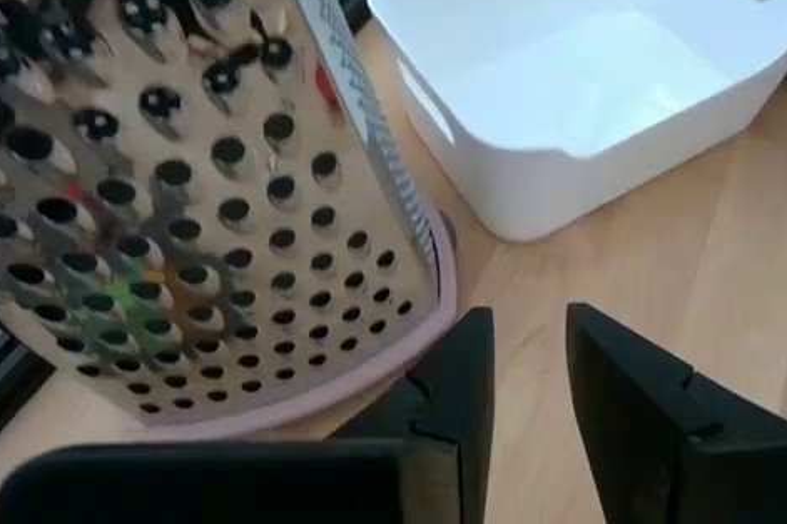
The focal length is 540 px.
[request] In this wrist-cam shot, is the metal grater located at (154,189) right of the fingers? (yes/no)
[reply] no
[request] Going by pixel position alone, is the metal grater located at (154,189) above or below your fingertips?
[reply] above
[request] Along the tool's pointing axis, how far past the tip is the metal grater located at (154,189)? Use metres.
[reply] 0.019 metres
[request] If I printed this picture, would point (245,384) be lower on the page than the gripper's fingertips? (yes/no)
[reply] yes
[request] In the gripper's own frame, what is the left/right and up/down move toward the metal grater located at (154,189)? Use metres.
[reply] 0.082 metres to the left and 0.023 metres up
